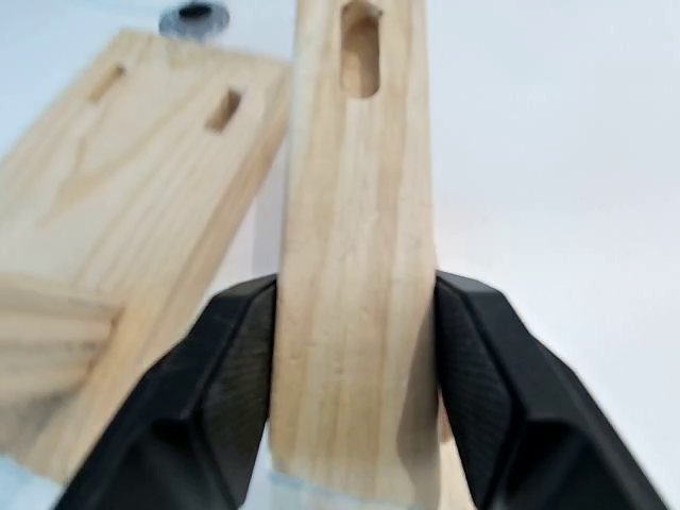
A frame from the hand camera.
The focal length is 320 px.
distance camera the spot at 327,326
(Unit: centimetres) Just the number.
8.1
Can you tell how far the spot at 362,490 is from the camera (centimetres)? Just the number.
7.6
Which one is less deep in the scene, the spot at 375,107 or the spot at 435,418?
spot at 435,418
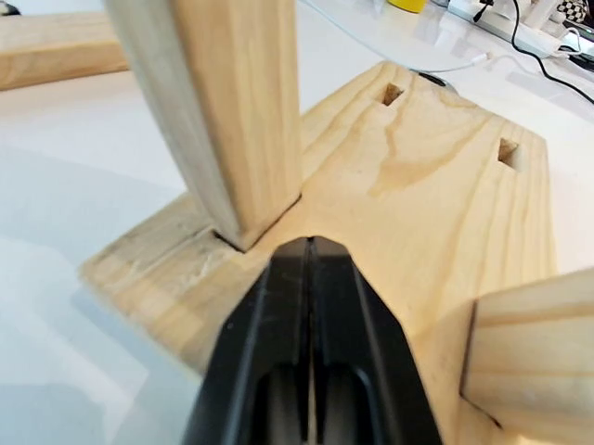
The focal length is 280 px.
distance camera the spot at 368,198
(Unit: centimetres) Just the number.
12.7
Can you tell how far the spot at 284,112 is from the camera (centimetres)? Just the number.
8.3
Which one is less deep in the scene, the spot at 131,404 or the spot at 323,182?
spot at 131,404
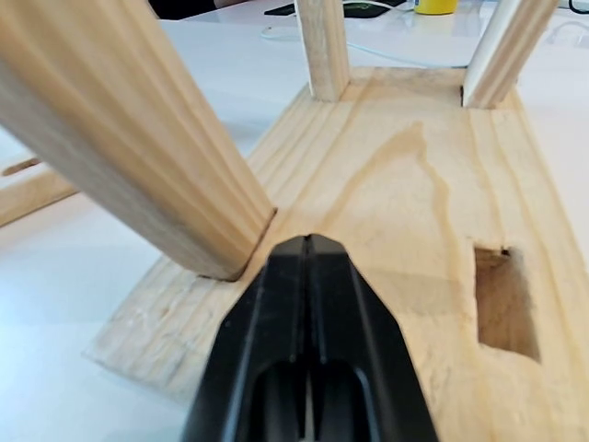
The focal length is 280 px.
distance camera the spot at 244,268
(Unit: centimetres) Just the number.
9.8
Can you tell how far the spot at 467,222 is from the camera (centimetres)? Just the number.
10.5
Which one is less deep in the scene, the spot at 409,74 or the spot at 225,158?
spot at 225,158
